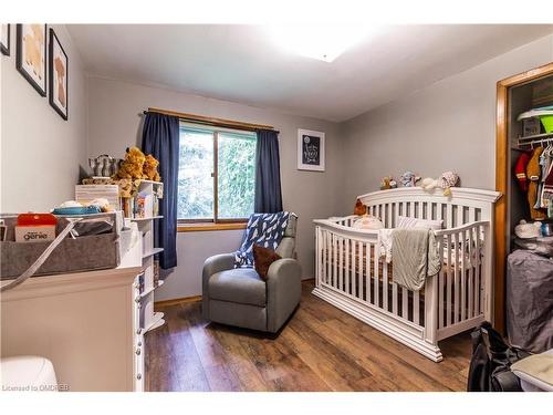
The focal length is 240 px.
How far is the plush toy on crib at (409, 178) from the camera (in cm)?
261.9
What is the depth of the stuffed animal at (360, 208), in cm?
303.0
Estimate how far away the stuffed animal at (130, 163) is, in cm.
194.7
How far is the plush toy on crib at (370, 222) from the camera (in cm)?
267.2
